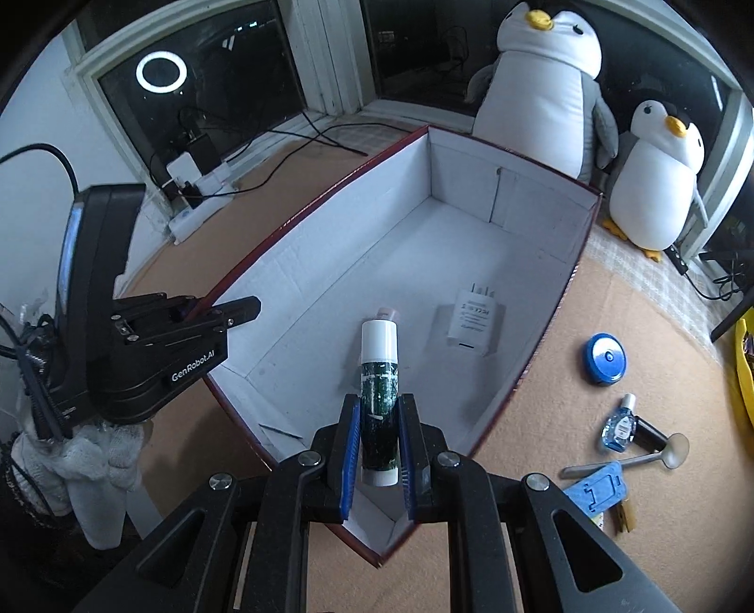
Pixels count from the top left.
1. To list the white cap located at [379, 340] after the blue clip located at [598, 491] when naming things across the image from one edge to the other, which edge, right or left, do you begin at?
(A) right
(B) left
(A)
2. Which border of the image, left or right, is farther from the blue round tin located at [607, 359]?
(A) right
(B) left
(B)
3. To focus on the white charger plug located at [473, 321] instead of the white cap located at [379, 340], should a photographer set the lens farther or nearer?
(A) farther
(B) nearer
(A)
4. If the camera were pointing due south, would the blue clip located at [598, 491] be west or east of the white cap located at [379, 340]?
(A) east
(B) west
(B)
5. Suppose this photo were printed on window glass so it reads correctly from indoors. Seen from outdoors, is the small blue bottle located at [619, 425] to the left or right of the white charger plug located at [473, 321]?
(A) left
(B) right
(A)
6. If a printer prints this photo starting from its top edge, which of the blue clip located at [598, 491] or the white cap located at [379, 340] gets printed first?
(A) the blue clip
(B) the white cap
(B)
